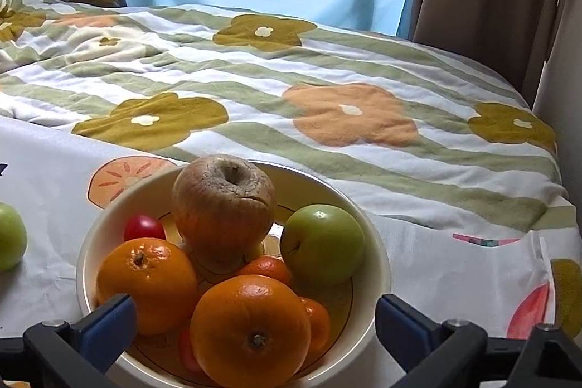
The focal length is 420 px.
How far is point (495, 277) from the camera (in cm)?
28.4
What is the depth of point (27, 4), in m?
1.30
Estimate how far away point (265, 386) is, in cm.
18.2
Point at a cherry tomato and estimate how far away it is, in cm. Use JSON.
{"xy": [140, 224], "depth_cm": 28.7}
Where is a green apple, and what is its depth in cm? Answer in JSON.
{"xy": [323, 242], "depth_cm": 25.4}
